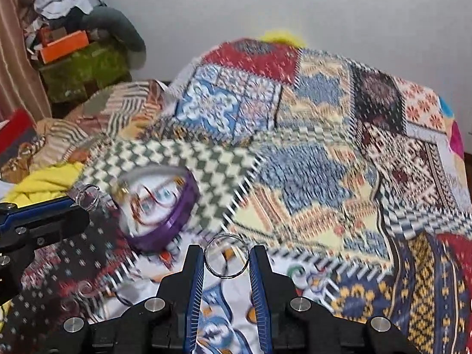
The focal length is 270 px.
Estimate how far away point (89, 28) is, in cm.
114.9
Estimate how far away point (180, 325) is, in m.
0.075
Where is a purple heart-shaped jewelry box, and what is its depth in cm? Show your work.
Location: (161, 206)
Edge pixels: (120, 216), (197, 200)
Apparent size = √((197 - 120)² + (216 - 200)²) = 79 px
Actual size ≈ 8.8 cm
Depth = focal length × actual size / apparent size = 270 × 8.8 / 79 = 30.1 cm
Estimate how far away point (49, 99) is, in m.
1.427
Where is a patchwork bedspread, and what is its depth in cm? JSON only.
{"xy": [316, 171], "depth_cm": 30.6}
